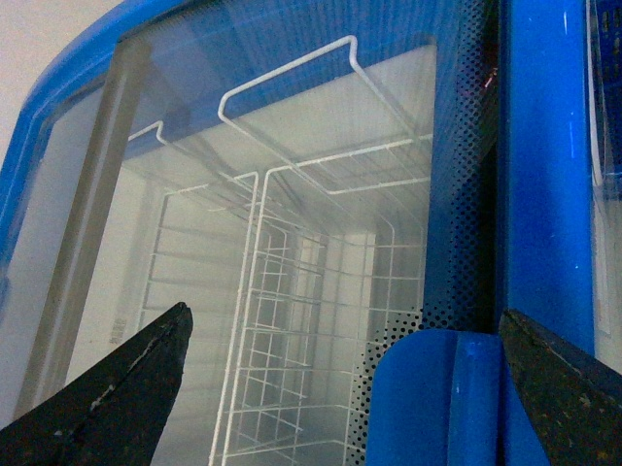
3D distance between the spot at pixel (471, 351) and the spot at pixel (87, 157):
301 millimetres
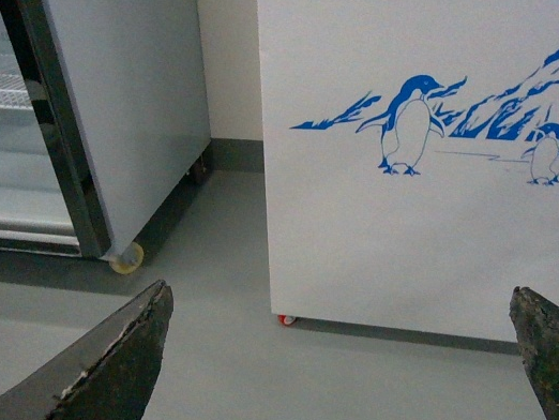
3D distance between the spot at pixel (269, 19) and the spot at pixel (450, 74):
211 millimetres
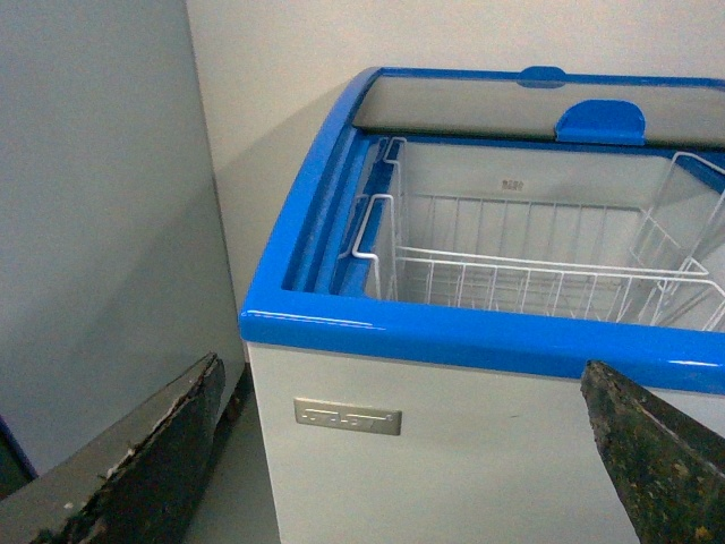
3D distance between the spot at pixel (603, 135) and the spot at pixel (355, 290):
299 millimetres
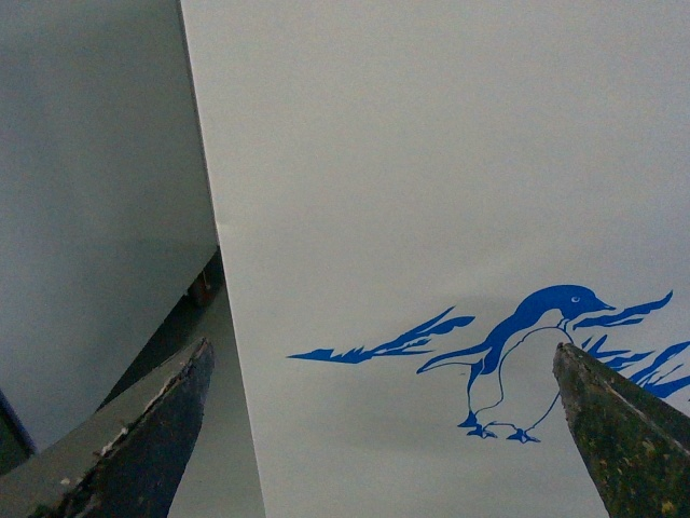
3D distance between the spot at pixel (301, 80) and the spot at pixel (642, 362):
238 millimetres
